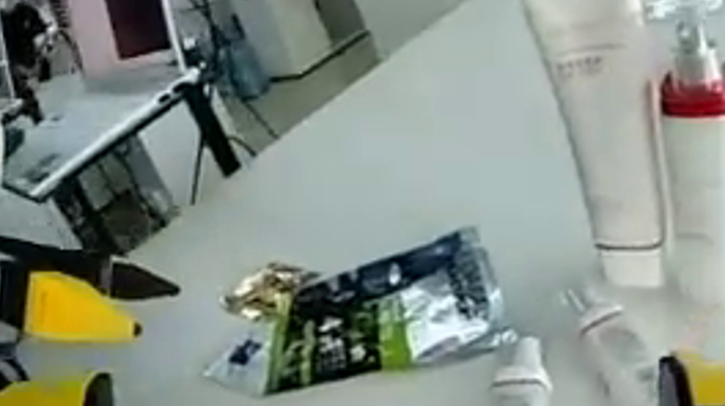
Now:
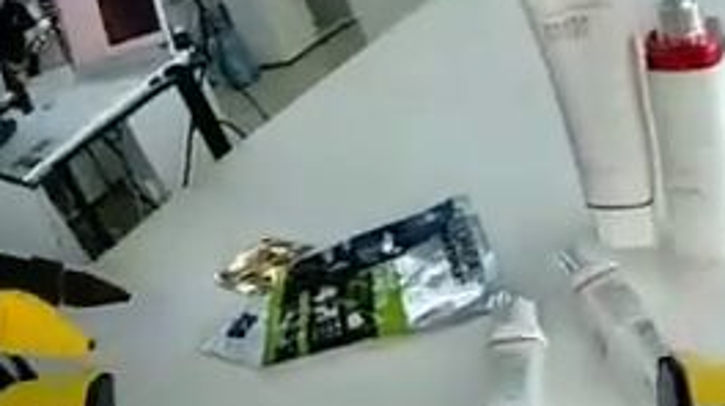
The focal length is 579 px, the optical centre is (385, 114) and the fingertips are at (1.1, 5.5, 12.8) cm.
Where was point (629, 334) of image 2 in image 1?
[633, 379]
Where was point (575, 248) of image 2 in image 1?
[582, 287]
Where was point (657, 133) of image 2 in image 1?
[668, 175]
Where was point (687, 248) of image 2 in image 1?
[693, 290]
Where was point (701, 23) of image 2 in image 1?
[717, 69]
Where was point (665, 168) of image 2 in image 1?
[675, 211]
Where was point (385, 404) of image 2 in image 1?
out of view
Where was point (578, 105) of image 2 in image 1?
[589, 144]
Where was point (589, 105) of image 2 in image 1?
[600, 145]
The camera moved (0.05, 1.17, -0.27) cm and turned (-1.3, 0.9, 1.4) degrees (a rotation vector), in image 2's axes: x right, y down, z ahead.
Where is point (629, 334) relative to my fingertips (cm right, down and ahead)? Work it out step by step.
Match in image 1: (633, 379)
Lens distortion: too large to triangulate
Depth ≈ 22.5 cm
Right of the camera ≈ 10.7 cm
Down from the camera ≈ 9.7 cm
Offset = (right, down, depth) - fingertips = (10.7, 9.7, 22.5) - (1.1, 5.5, 12.8) = (9.6, 4.2, 9.7) cm
Would the fingertips close on that exact spot? no
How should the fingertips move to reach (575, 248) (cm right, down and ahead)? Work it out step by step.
Match in image 1: (582, 287)
Lens distortion: too large to triangulate
Depth ≈ 30.3 cm
Right of the camera ≈ 10.5 cm
Down from the camera ≈ 7.4 cm
Offset = (right, down, depth) - fingertips = (10.5, 7.4, 30.3) - (1.1, 5.5, 12.8) = (9.4, 1.9, 17.5) cm
Would the fingertips close on that exact spot? no
